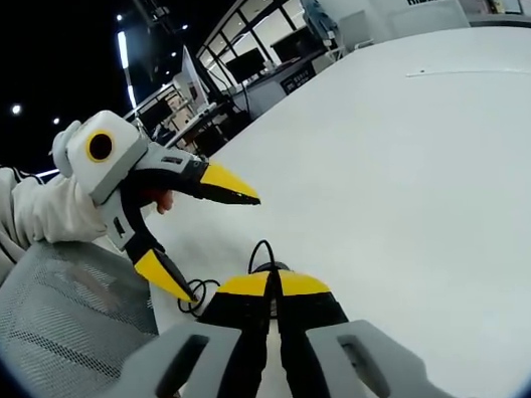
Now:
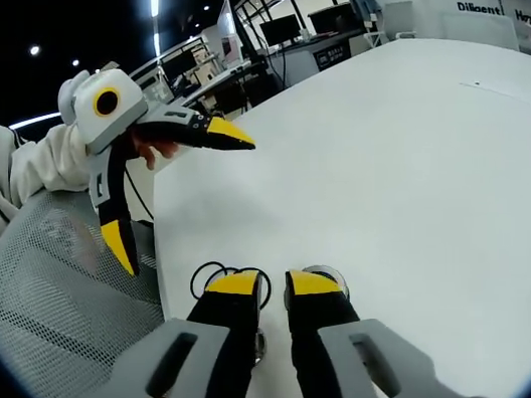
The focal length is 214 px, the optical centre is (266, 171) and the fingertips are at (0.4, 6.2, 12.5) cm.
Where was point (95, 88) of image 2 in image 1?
[86, 134]
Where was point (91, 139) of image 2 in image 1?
[91, 188]
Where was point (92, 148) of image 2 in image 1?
[95, 198]
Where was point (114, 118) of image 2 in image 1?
[112, 162]
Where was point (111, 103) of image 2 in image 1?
[105, 146]
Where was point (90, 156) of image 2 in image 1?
[96, 206]
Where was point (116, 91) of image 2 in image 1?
[108, 133]
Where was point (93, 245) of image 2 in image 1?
[99, 287]
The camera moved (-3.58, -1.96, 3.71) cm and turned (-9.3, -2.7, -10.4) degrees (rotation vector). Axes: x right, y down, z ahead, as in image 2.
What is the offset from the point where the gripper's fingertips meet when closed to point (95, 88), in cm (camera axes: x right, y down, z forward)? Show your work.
Match in image 1: (86, 134)
Lens distortion: too large to triangulate
Estimated depth ≈ 13.5 cm
Right of the camera ≈ -15.5 cm
Down from the camera ≈ -7.5 cm
From the fingertips = (right, down, depth) − fingertips = (-15.5, -7.5, 13.5) − (0.4, 6.2, 12.5) = (-15.9, -13.7, 1.0) cm
Is that point where the fingertips would close? no
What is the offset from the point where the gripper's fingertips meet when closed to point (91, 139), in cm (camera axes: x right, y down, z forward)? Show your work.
Match in image 1: (91, 188)
Lens distortion: too large to triangulate
Estimated depth ≈ 15.2 cm
Right of the camera ≈ -16.9 cm
Down from the camera ≈ -3.1 cm
From the fingertips = (right, down, depth) − fingertips = (-16.9, -3.1, 15.2) − (0.4, 6.2, 12.5) = (-17.3, -9.3, 2.7) cm
Is that point where the fingertips would close? no
